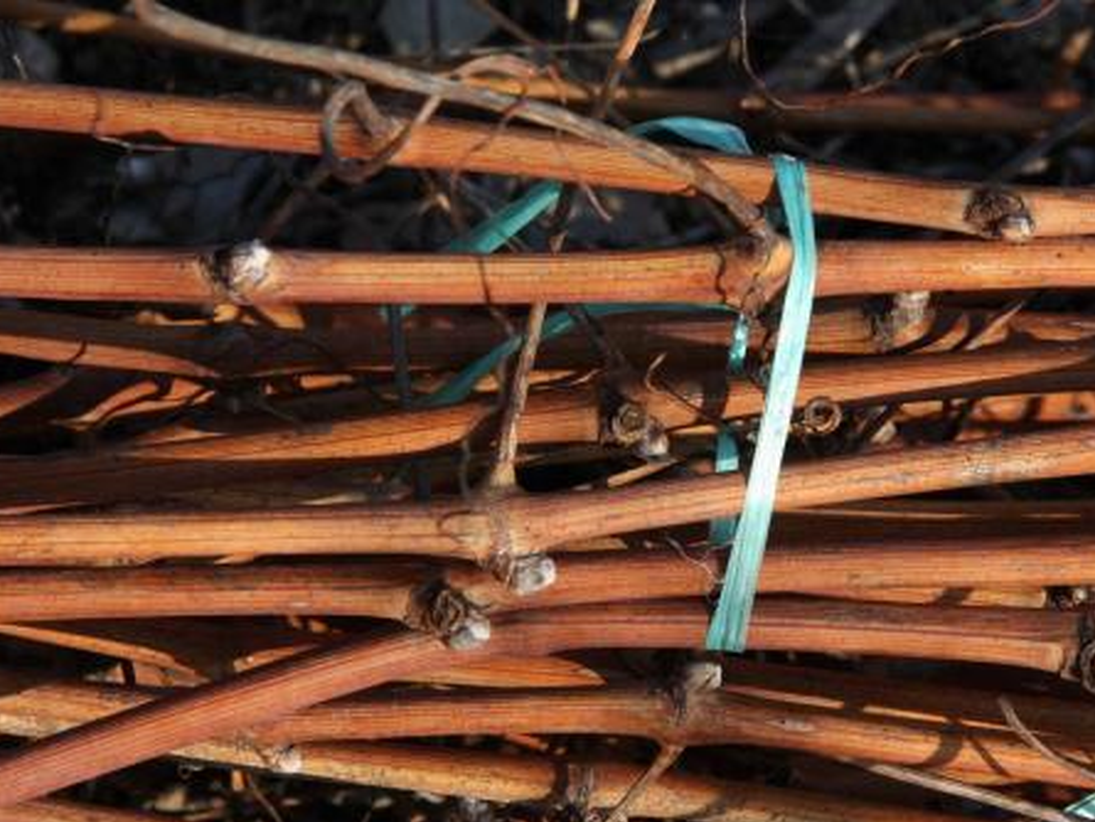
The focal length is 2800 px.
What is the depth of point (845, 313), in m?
0.57
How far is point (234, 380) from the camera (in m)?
0.60
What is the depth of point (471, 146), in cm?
50.7
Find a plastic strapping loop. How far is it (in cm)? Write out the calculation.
Position in the image: (771, 412)
Opposite edges: (732, 648), (805, 171)
Span in the image = √((805 − 732)² + (648 − 171)²) = 483 px
Actual span ≈ 9.0 cm
Distance = focal length × actual span / span in the image = 2800 × 9.0 / 483 = 52.2 cm
